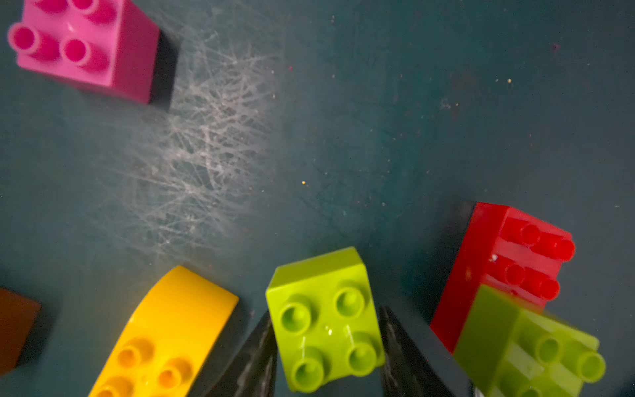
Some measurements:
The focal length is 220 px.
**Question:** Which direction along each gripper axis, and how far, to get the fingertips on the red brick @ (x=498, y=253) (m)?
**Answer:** Using the gripper's own axes, the move from the fingertips to the red brick @ (x=498, y=253) is 0.074m to the right, 0.025m up and 0.012m forward.

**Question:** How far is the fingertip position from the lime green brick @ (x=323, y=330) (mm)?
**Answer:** Around 24mm to the lime green brick @ (x=323, y=330).

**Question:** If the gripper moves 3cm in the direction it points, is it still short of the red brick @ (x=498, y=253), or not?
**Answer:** nope

